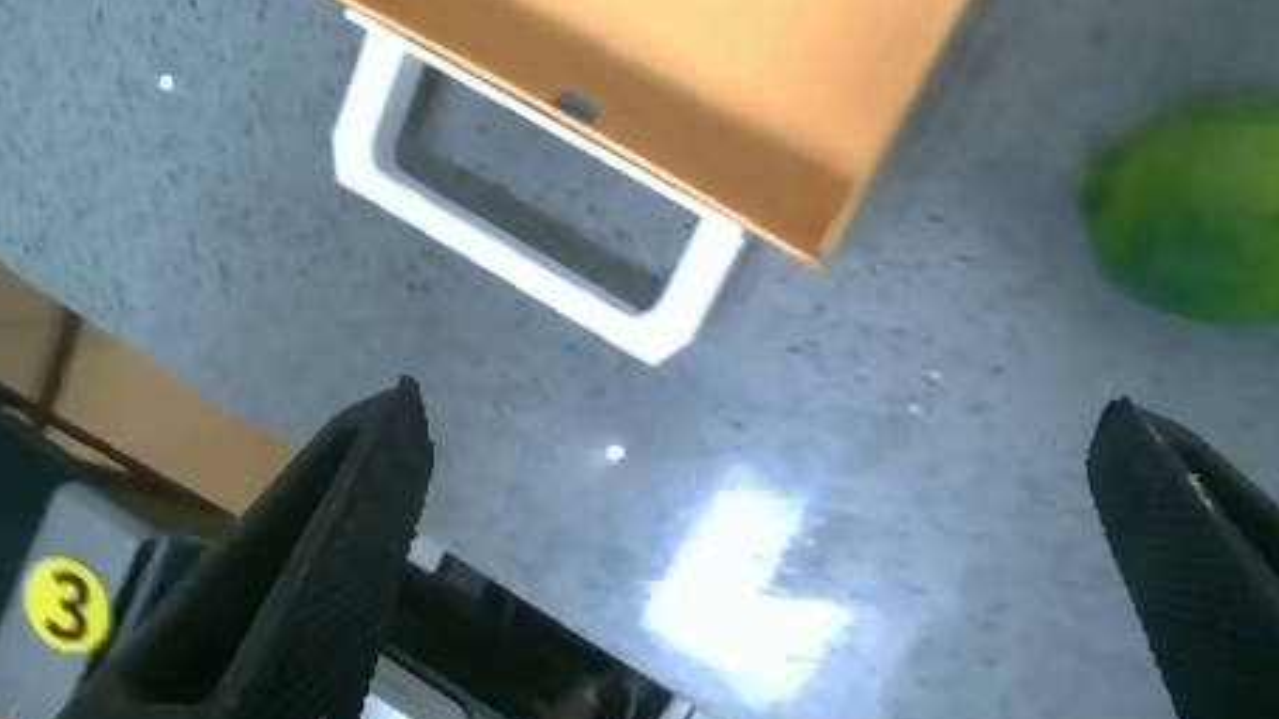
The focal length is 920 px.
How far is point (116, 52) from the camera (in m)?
0.368
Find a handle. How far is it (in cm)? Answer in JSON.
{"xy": [533, 204], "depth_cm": 34.0}
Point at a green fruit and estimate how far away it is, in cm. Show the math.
Position in the image: (1252, 210)
Endpoints: (1249, 94), (1249, 325)
Size in the image = 325 - 94 = 231 px
Actual size: about 6.1 cm
Depth = focal length * actual size / size in the image = 920 * 6.1 / 231 = 24.3 cm
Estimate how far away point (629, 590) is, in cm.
36.1
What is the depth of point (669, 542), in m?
0.354
